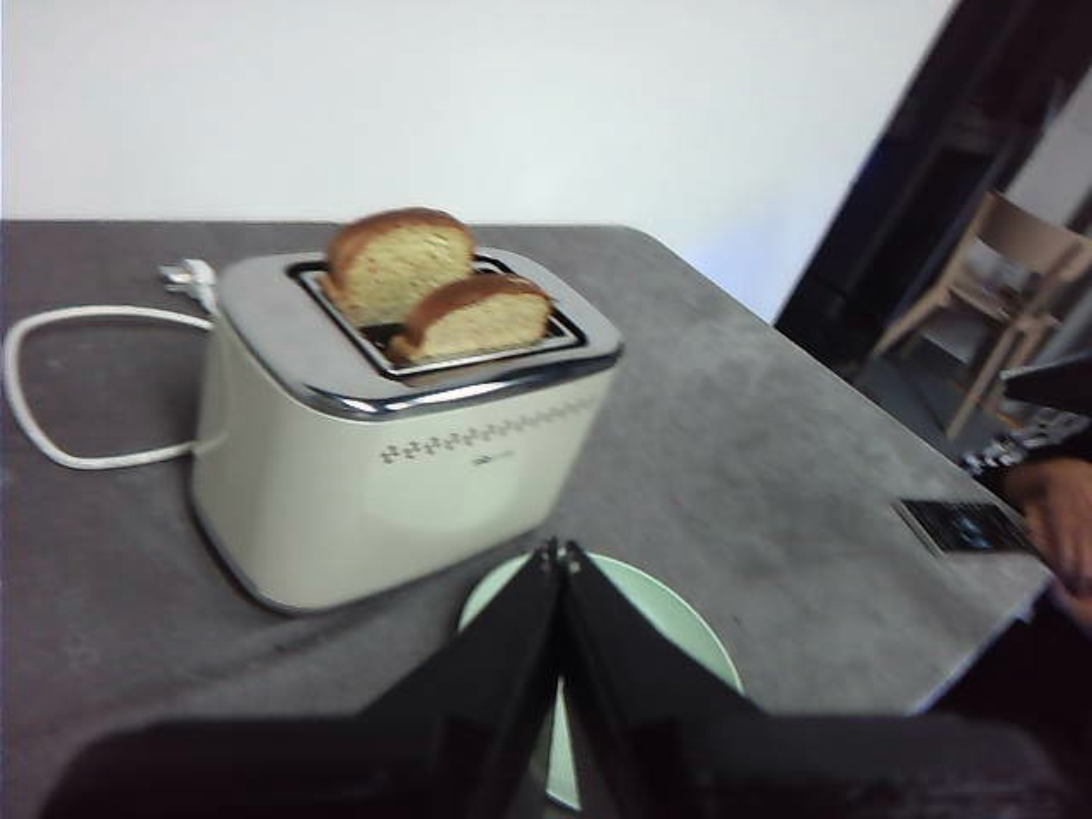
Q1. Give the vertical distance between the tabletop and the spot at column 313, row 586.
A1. approx. 0.039 m

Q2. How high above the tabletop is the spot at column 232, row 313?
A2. approx. 0.177 m

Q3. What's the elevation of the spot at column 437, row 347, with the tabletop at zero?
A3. approx. 0.191 m

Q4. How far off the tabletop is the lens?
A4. approx. 0.418 m

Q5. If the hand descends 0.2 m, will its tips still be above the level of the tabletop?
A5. yep

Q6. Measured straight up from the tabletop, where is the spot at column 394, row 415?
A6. approx. 0.173 m

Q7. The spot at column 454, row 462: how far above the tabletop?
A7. approx. 0.127 m

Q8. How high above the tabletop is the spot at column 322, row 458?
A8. approx. 0.142 m

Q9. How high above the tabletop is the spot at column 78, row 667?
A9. approx. 0.000 m

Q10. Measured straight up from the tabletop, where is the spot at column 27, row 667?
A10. approx. 0.000 m

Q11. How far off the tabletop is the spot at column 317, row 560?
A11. approx. 0.063 m

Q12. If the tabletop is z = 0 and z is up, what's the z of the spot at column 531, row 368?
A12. approx. 0.182 m

